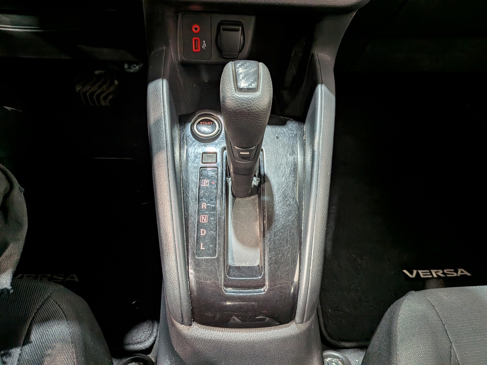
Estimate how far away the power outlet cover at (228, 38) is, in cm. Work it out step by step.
Edges: (230, 22), (230, 58)
Physical size ≈ 5.0 cm
Size in the image = 58 - 22 = 36 px
Focal length ≈ 340 px
Distance = focal length * physical size / size in the image = 340 * 5.0 / 36 = 47.2 cm
